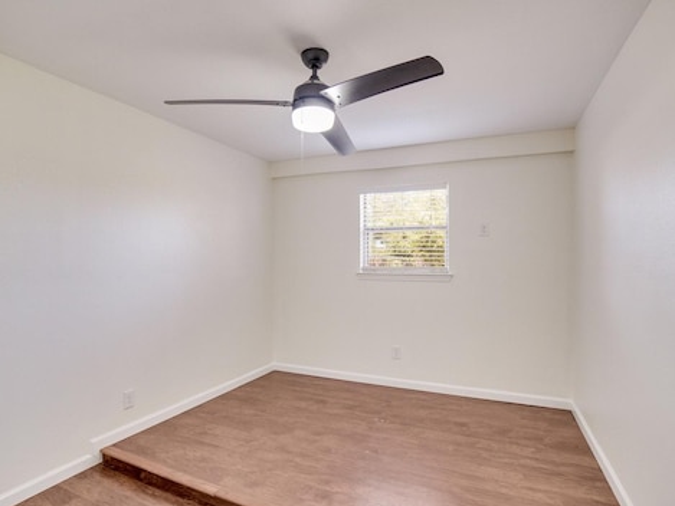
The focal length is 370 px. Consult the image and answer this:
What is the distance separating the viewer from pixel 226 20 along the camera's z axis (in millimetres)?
1757

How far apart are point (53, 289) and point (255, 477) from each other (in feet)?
5.38

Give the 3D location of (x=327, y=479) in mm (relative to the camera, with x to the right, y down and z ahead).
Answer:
(-61, 1327, 2085)

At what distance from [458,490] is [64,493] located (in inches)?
88.0

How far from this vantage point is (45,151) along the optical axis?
219 cm

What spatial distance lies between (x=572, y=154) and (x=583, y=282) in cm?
116

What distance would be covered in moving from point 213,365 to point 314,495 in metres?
1.82

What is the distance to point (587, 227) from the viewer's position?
263 cm

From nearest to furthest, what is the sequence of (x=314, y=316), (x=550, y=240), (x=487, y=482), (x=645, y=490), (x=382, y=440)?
(x=645, y=490)
(x=487, y=482)
(x=382, y=440)
(x=550, y=240)
(x=314, y=316)

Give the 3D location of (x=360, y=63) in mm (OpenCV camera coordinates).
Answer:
(126, -1047, 2121)

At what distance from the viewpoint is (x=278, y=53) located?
2.02m

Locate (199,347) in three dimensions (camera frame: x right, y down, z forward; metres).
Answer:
(-1.24, 0.85, 3.25)

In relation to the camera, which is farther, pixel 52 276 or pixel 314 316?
pixel 314 316

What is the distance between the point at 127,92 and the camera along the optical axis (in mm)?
2491

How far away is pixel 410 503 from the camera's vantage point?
6.15 ft

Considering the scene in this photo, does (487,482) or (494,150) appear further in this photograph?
(494,150)

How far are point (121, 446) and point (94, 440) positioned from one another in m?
0.17

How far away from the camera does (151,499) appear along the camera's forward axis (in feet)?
6.54

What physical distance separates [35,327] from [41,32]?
1547 mm

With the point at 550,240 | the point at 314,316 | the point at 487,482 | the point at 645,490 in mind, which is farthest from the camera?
the point at 314,316

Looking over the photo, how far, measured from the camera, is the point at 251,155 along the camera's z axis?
13.1 feet

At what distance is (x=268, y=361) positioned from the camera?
4.21 meters

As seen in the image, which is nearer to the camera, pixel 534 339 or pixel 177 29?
pixel 177 29
